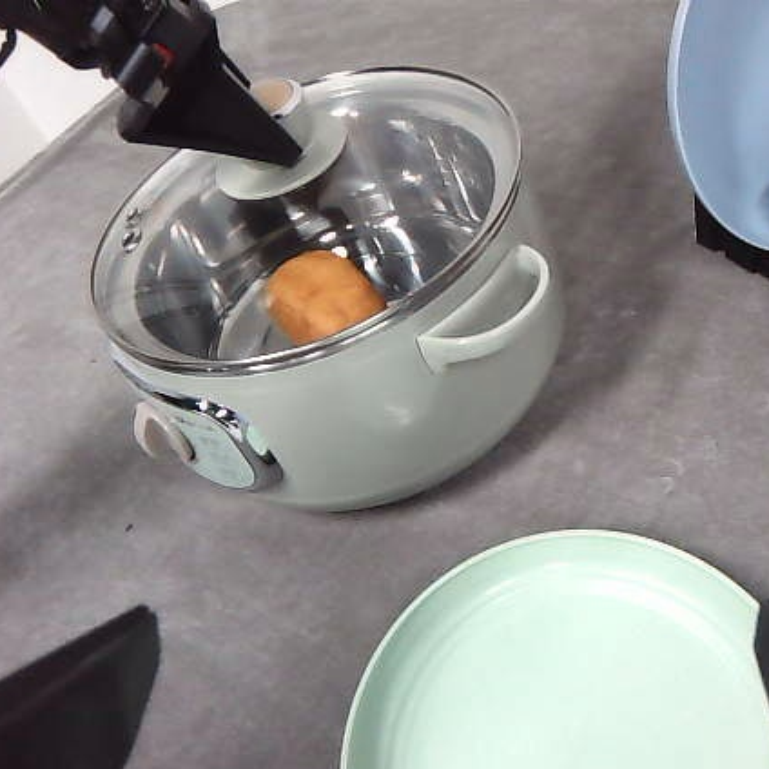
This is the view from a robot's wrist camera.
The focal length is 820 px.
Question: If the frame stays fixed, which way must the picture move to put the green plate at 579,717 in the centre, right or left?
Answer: left

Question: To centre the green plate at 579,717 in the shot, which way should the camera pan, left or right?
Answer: right

